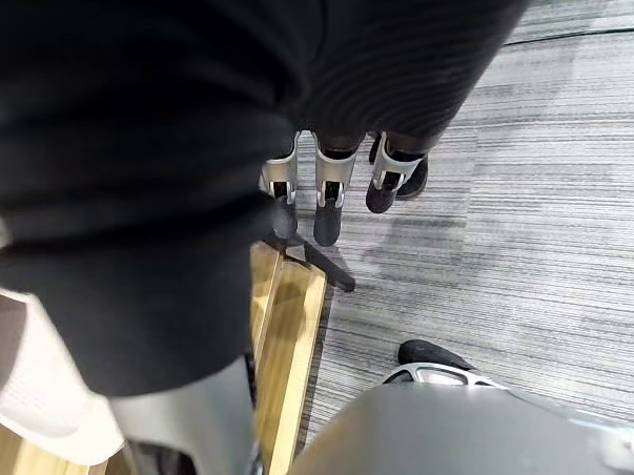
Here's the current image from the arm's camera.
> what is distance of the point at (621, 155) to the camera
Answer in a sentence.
The estimated depth of the point at (621, 155) from the camera is 490 millimeters.
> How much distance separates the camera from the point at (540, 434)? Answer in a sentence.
Measured from the camera, the point at (540, 434) is 149 millimeters away.
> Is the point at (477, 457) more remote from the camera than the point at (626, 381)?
no
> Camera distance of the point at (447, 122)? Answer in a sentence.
Along the camera's viewing axis, the point at (447, 122) is 95 millimeters out.
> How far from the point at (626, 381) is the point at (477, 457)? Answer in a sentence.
The direct distance between the point at (477, 457) and the point at (626, 381) works out to 530 millimeters.
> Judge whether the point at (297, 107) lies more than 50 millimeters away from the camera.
yes
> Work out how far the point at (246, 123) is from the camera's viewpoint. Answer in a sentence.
From the lens, the point at (246, 123) is about 51 millimeters away.
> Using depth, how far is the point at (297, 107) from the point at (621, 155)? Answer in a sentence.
The distance from the point at (297, 107) to the point at (621, 155) is 636 millimeters.
